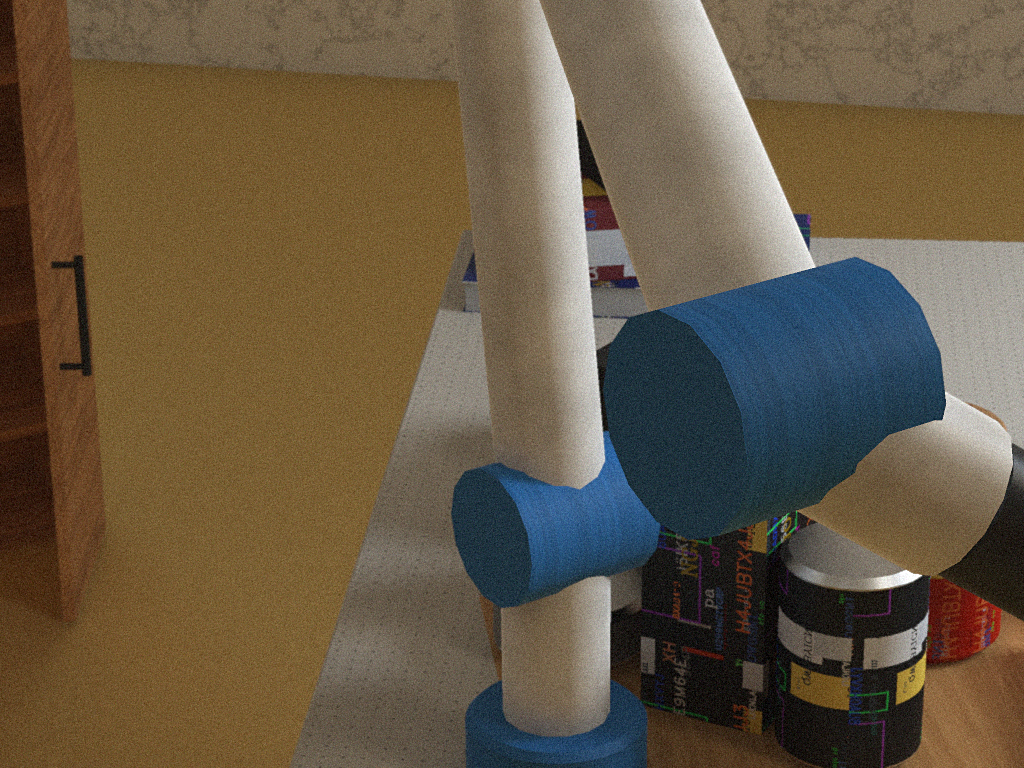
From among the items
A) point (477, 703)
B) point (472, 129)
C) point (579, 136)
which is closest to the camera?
point (472, 129)

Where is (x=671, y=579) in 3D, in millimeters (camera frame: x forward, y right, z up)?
(1416, 81, -99)

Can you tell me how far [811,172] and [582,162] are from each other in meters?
2.765

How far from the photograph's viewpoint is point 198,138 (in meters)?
4.926

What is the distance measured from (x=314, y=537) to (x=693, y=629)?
2062 millimetres

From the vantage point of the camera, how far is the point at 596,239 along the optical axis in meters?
1.944

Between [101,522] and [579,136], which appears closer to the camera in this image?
[579,136]

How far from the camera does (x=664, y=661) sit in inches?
56.55

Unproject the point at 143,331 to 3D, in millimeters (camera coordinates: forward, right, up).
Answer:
(4088, -541, 77)

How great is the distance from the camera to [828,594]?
1348 millimetres

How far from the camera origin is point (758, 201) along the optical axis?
0.862 m

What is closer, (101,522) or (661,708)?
(661,708)

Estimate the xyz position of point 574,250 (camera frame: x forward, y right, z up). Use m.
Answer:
(1.286, 0.029, 0.062)

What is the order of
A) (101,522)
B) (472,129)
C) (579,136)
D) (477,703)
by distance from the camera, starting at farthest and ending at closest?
(101,522), (579,136), (477,703), (472,129)

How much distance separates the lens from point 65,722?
9.973ft

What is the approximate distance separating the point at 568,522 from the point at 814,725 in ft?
0.585

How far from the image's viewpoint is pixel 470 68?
49.64 inches

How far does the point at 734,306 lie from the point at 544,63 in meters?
0.472

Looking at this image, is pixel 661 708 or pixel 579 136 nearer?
pixel 661 708

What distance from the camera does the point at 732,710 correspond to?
1427 millimetres

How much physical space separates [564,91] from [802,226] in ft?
2.664

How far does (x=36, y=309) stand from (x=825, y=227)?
5.145 feet

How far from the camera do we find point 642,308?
6.407 ft
